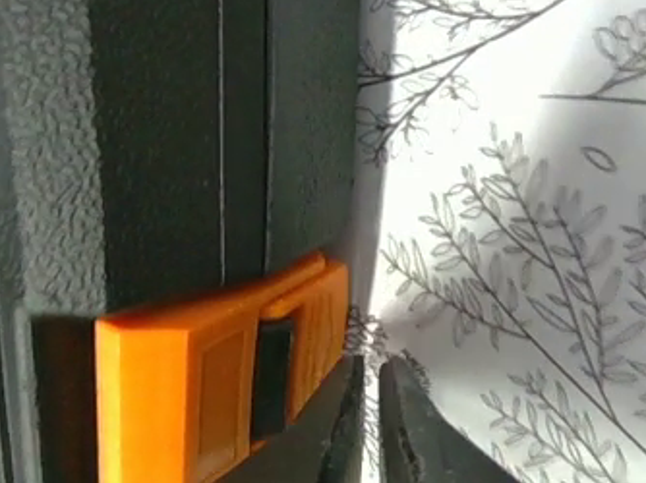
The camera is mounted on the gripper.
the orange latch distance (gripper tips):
5.1 cm
